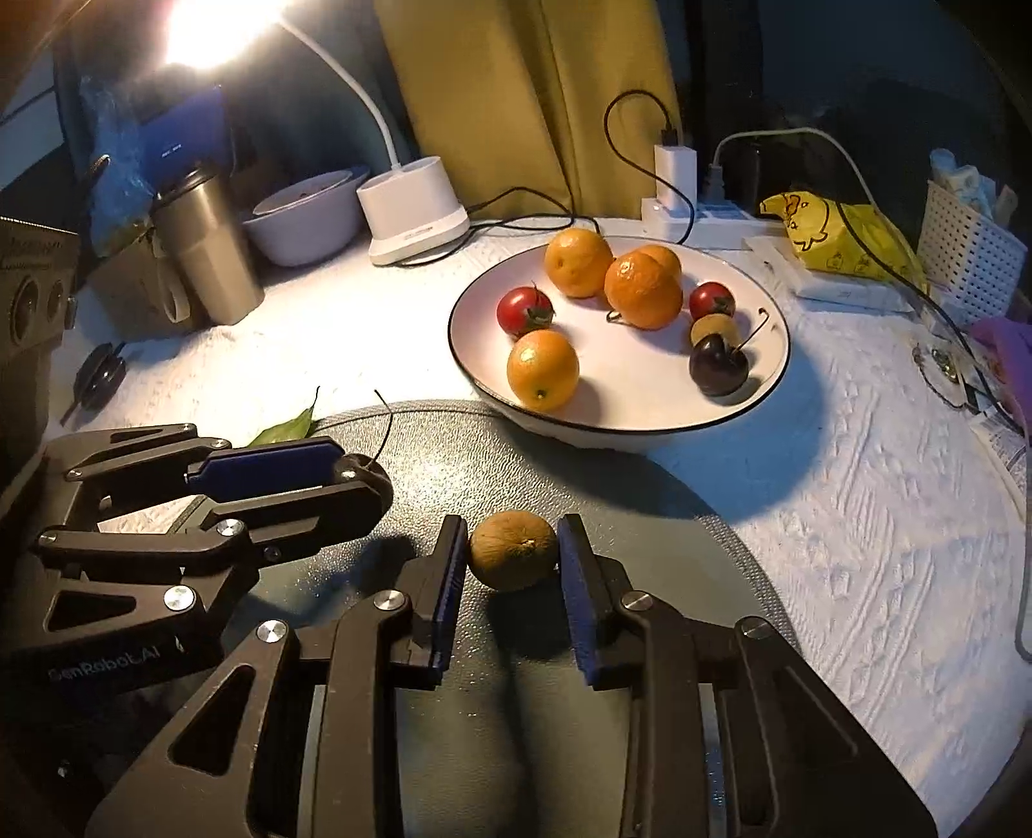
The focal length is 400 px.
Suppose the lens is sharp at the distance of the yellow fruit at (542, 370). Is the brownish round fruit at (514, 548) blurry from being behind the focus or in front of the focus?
in front of the focus
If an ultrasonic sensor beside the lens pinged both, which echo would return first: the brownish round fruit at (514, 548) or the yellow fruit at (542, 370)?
the brownish round fruit
